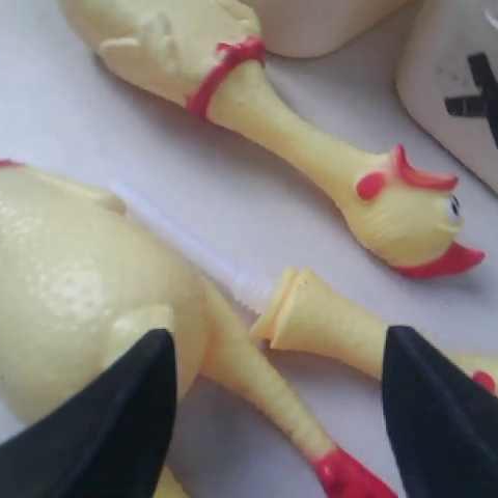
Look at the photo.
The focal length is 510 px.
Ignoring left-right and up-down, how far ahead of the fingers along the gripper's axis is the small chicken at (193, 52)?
165 millimeters.
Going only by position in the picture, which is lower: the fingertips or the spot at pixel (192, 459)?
The spot at pixel (192, 459) is lower in the picture.
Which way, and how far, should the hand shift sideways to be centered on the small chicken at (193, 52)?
It comes to 40 millimeters to the left.
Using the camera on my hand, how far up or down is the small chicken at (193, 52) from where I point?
Estimate: 64 millimeters up.
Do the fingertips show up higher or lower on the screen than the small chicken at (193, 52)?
In the frame, the fingertips appear lower than the small chicken at (193, 52).
